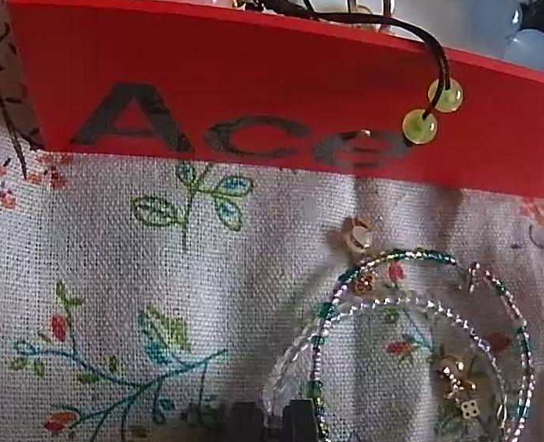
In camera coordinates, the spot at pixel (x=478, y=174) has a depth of 13.6 centimetres.
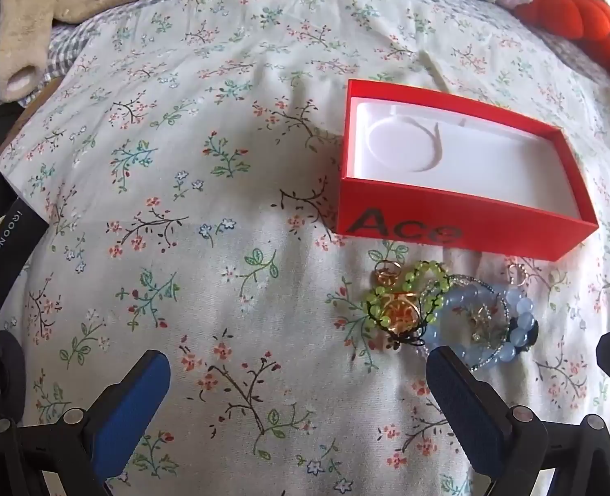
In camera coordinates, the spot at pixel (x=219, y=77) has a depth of 26.3 centimetres.
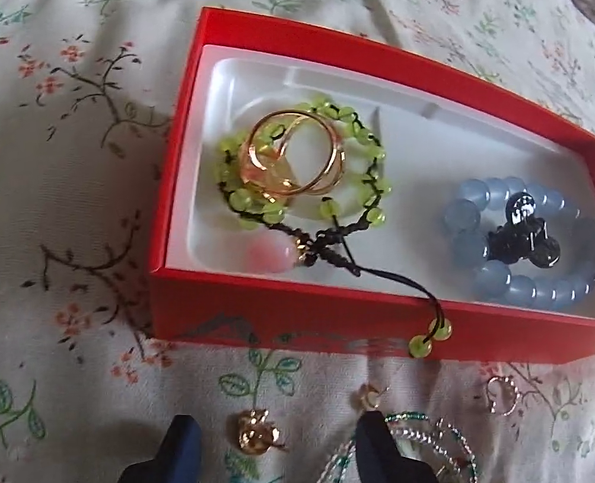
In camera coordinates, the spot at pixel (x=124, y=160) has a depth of 14.5 centimetres.
